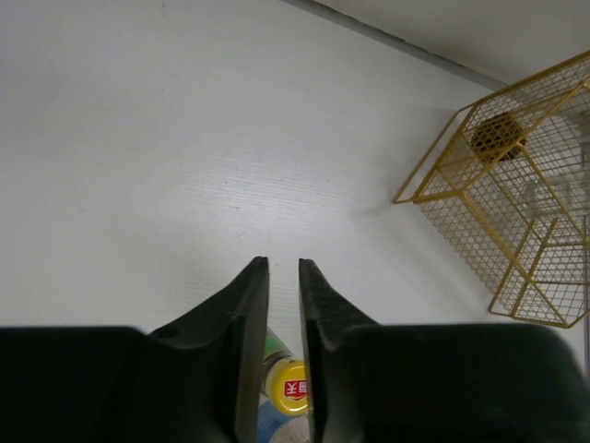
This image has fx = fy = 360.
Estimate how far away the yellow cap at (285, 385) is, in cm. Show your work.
True span ≈ 3.1 cm
Edges: (284, 360), (287, 413)
Span in the image = √((287 − 284)² + (413 − 360)²) = 53 px
Depth = focal length × true span ÷ span in the image = 360 × 3.1 ÷ 53 = 21.1 cm
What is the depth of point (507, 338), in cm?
3.3
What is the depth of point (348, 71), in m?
0.49
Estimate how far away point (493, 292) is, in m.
0.57
